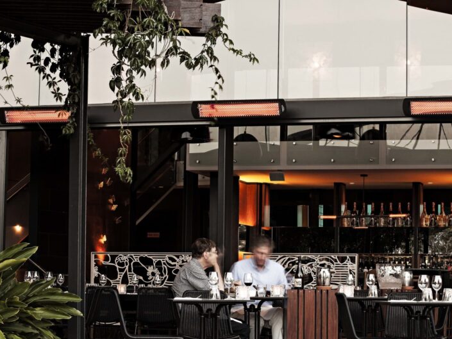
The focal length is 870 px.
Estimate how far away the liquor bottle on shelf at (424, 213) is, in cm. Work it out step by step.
Endpoints: (424, 202), (424, 227)
Real size ≈ 38.2 cm
Size in pixels = 227 - 202 = 25 px
Depth = focal length × real size / size in pixels = 870 × 38.2 / 25 = 1329.4 cm
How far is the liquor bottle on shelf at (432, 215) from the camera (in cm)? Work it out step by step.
Endpoints: (433, 201), (432, 226)
Real size ≈ 38.4 cm
Size in pixels = √((433 - 432)² + (226 - 201)²) = 25 px
Depth = focal length × real size / size in pixels = 870 × 38.4 / 25 = 1336.3 cm
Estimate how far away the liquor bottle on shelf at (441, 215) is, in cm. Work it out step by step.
Endpoints: (441, 202), (442, 227)
Real size ≈ 38.1 cm
Size in pixels = √((442 - 441)² + (227 - 202)²) = 25 px
Depth = focal length × real size / size in pixels = 870 × 38.1 / 25 = 1325.9 cm
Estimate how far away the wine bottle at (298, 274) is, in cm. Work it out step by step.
Endpoints: (298, 256), (297, 288)
Real size ≈ 32.5 cm
Size in pixels = √((298 - 297)² + (288 - 256)²) = 32 px
Depth = focal length × real size / size in pixels = 870 × 32.5 / 32 = 883.6 cm
